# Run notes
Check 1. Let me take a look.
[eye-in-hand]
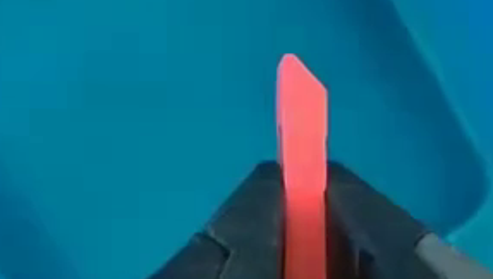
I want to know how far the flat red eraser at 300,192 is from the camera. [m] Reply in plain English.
I'd say 0.093 m.
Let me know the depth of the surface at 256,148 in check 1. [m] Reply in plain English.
Approximately 0.196 m.
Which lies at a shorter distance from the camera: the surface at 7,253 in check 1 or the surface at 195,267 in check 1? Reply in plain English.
The surface at 195,267 in check 1, I think.
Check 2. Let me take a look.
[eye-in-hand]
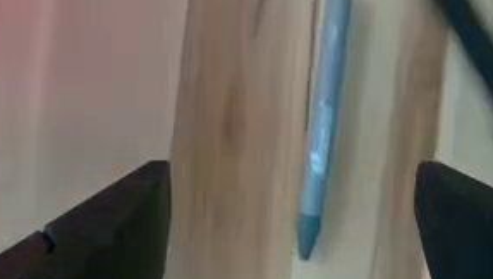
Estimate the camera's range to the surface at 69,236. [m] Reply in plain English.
About 0.073 m from the camera.
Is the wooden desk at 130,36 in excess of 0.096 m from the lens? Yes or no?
Yes
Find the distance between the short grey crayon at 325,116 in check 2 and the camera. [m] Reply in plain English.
Around 0.184 m.
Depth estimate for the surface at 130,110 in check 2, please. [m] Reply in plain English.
It's roughly 0.185 m from the lens.
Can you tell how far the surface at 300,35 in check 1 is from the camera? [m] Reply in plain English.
It's roughly 0.192 m from the lens.
